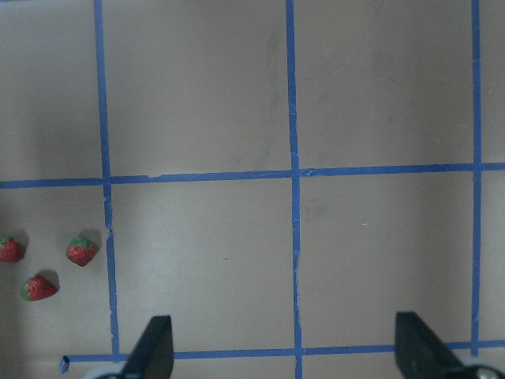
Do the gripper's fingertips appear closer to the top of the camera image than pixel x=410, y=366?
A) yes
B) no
A
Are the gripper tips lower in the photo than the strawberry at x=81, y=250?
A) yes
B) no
A
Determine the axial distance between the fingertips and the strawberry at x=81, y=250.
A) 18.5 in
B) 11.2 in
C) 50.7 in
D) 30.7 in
B
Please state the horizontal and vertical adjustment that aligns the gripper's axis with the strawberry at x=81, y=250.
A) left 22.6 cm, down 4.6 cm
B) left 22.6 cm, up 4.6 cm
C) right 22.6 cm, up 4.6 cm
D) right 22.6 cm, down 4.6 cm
A
